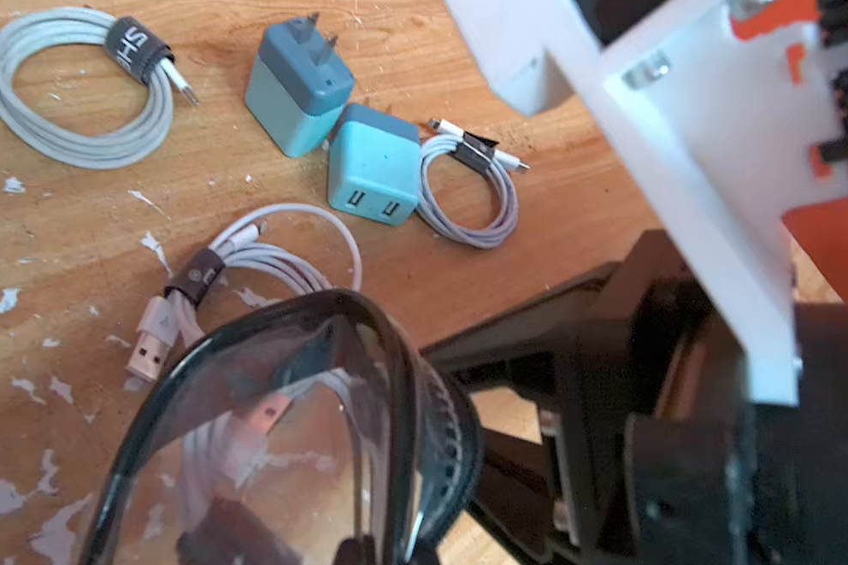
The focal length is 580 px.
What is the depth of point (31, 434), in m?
0.181
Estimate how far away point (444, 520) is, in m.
0.096
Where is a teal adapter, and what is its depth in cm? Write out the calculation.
Position in the image: (376, 140)
Edge pixels: (362, 216), (389, 115)
Apparent span = √((389 − 362)² + (216 − 115)²) = 105 px
True span ≈ 4.9 cm
Depth = focal length × true span ÷ apparent span = 580 × 4.9 ÷ 105 = 27.1 cm
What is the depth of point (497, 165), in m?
0.336
